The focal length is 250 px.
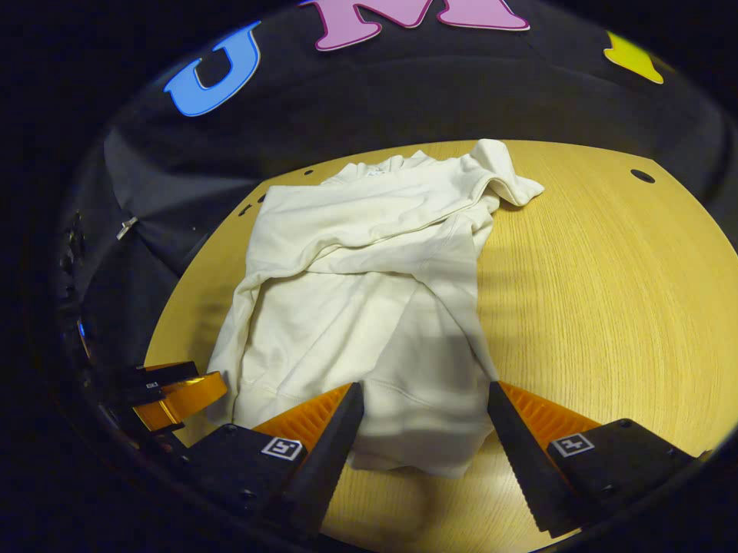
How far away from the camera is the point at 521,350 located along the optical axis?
0.158m

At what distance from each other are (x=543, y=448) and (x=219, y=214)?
40.33 inches

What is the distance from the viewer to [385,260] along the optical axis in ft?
0.835

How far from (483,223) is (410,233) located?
82 mm

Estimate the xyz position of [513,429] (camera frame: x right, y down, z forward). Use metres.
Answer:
(0.060, 0.079, 0.076)

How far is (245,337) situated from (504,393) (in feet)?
0.900

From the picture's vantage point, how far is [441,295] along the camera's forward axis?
0.197m

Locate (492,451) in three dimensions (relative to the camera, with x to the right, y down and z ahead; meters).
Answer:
(0.078, 0.141, 0.116)

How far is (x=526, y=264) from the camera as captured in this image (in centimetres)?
20.5

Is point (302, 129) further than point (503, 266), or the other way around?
point (302, 129)

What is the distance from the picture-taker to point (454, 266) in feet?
0.684

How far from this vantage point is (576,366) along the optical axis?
0.417ft

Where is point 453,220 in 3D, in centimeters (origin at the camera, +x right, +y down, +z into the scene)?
(8.4, -6.5, 23.3)

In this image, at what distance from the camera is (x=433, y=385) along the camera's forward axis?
15.9 cm

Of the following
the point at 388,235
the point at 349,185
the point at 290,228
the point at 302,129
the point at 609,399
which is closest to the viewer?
the point at 609,399

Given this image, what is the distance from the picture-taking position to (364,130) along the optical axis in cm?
48.7

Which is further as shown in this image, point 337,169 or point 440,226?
point 337,169

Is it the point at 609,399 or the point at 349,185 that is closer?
the point at 609,399

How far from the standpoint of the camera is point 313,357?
208mm

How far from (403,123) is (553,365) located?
1.834ft

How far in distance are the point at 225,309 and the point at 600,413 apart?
46.6 centimetres

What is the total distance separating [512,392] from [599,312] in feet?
0.420

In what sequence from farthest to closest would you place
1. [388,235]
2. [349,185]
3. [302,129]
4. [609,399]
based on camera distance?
1. [302,129]
2. [349,185]
3. [388,235]
4. [609,399]
